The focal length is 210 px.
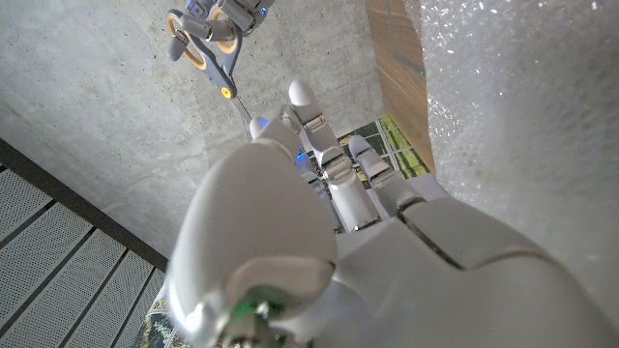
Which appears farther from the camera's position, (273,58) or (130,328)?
(130,328)

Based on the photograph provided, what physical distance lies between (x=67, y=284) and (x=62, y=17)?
0.995 m

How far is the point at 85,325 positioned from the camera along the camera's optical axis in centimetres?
97.4

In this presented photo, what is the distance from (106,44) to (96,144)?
43.2 centimetres

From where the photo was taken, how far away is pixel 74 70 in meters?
0.789

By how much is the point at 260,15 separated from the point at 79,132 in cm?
112.9

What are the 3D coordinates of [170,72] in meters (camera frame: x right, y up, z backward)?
(-0.495, 0.364, -0.795)

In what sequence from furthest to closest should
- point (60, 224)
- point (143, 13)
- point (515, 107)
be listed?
point (60, 224) > point (143, 13) > point (515, 107)

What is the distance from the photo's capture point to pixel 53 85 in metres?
0.820

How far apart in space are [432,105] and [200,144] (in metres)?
0.923

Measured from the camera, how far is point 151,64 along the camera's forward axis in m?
0.780

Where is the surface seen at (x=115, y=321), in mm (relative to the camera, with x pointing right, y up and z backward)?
(-948, -655, -1078)

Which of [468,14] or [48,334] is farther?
[48,334]

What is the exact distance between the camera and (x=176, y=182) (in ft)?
3.525

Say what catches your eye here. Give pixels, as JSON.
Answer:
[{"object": "scissors", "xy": [198, 43]}]

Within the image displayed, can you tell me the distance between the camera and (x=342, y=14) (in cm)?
69.7

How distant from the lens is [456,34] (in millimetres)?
213

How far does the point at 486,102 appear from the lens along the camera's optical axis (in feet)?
0.745
